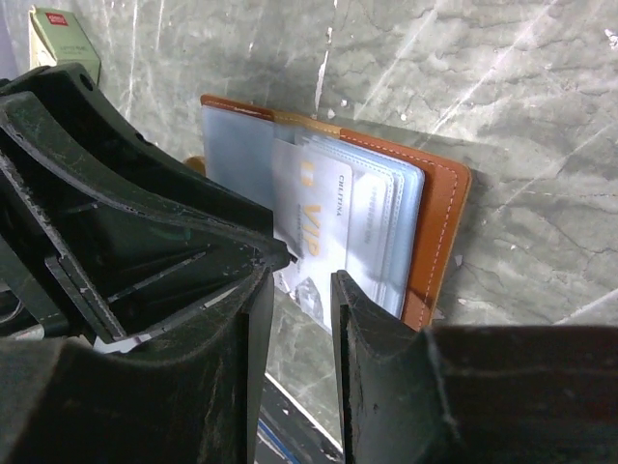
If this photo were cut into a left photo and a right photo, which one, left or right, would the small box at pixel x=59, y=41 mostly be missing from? right
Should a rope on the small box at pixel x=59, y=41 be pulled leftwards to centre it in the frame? no
